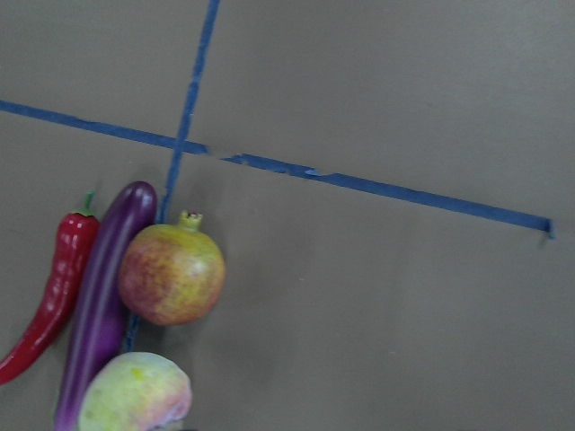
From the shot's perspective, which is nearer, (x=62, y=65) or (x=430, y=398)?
(x=430, y=398)

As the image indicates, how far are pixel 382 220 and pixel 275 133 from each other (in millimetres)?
117

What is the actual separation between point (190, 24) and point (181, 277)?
0.778 feet

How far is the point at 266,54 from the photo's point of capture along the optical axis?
36.5cm

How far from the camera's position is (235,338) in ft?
1.146

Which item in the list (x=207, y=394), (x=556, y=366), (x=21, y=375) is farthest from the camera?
(x=21, y=375)

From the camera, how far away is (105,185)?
383 mm

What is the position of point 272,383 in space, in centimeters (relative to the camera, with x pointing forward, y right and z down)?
(34.0, -1.3, 13.9)

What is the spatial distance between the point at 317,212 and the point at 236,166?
8.2 cm

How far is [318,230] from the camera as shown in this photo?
344 millimetres

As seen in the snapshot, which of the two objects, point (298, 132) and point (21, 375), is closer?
point (298, 132)

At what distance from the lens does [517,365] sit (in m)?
0.308

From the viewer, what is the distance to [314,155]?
349mm

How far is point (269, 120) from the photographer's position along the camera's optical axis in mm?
359

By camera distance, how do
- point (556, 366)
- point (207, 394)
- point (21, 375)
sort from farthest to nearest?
point (21, 375) → point (207, 394) → point (556, 366)

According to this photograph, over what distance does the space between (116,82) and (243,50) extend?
12.6cm

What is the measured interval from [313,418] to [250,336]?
0.082 meters

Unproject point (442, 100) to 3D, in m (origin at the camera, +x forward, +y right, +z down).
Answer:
(0.334, 0.124, -0.092)

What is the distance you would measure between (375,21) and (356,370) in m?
0.288

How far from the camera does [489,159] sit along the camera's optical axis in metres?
0.324

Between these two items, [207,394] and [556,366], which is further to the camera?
[207,394]

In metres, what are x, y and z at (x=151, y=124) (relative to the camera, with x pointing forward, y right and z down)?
(0.380, -0.125, -0.082)

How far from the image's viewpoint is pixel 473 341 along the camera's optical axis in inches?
12.42
